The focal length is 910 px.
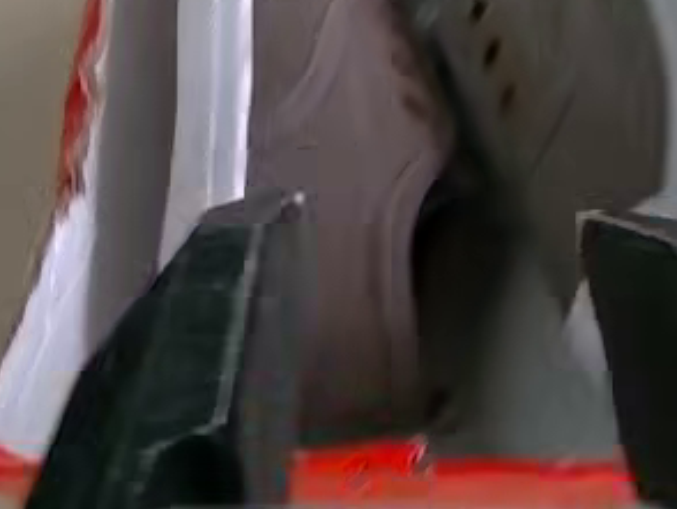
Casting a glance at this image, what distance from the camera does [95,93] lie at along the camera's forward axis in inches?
6.42

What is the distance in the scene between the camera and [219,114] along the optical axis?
16.3cm

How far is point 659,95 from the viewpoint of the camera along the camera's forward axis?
16.7cm

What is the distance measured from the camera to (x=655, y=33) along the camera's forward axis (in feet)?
0.560

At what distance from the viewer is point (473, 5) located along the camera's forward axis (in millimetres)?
206

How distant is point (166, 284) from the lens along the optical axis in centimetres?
7.7

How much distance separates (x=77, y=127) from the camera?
15.9cm

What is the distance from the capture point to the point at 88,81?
0.533 feet

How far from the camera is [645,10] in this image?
17.4 cm
